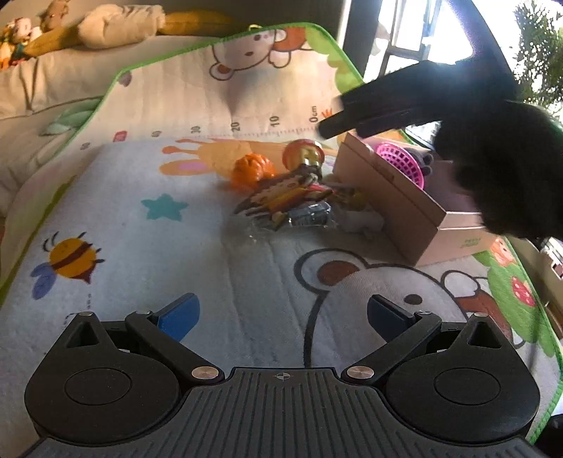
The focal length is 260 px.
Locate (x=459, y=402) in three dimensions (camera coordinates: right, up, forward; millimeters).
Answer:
(41, -40, 41)

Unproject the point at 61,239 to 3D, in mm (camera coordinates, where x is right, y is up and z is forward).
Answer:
(-190, -6, 166)

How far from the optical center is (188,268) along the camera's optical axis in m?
0.19

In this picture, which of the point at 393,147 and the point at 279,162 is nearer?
the point at 393,147

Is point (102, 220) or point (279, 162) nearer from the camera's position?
point (102, 220)

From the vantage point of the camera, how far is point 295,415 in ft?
0.15

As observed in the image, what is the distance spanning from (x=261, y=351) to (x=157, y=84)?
2.350ft

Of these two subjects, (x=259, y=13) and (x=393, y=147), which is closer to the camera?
(x=393, y=147)

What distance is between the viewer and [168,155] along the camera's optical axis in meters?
0.32

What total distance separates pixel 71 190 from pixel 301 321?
0.931 feet

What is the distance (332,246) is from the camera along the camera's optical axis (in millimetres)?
248

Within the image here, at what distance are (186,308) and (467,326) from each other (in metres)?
0.12

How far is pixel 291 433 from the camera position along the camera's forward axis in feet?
0.14

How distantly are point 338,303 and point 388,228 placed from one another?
0.12m

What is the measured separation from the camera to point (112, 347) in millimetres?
63

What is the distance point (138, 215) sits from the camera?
0.21 meters

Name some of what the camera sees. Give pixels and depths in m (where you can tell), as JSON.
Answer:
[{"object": "pink basket", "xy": [401, 162], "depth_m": 0.333}, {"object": "play mat", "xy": [141, 247], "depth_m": 0.188}, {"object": "plastic packet", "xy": [310, 218]}, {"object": "cardboard box", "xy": [398, 201], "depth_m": 0.261}, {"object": "toy plane", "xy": [282, 192], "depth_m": 0.230}, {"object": "orange ball", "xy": [252, 170], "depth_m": 0.278}]

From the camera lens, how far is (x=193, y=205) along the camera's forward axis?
248mm
